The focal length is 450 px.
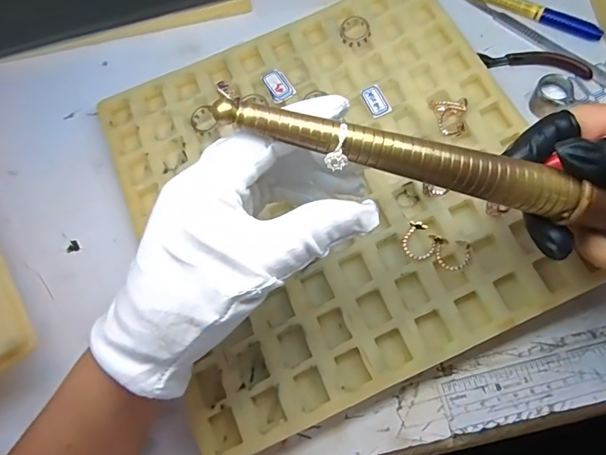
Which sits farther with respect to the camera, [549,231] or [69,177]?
[69,177]

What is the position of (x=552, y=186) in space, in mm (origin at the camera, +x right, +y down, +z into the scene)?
(109, -18, 189)

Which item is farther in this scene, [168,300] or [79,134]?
[79,134]

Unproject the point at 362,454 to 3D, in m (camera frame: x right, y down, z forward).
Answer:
(0.034, 0.127, 0.255)

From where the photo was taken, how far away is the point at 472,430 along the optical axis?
0.253 m

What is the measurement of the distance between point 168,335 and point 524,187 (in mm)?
161

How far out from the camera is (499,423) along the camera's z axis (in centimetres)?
25.2

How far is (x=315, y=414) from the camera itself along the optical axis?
250 millimetres

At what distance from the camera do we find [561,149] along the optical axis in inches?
7.31

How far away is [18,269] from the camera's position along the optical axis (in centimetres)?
31.0

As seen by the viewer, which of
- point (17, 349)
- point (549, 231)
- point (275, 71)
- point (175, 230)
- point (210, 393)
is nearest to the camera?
point (175, 230)

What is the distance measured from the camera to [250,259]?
0.596ft

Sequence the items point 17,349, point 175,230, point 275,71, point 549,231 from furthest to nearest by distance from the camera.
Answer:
1. point 275,71
2. point 17,349
3. point 549,231
4. point 175,230

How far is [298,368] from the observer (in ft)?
0.852

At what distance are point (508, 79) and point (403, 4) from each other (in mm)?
97

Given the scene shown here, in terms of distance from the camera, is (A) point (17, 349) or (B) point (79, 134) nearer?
(A) point (17, 349)

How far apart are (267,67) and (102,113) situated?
0.411 feet

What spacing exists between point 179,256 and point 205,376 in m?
0.122

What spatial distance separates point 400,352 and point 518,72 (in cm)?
22.3

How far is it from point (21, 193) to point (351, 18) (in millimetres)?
270

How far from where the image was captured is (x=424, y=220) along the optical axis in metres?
0.279

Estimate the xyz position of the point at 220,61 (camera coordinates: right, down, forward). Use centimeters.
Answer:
(-6.2, -12.6, 33.9)

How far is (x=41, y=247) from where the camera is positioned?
12.45 inches
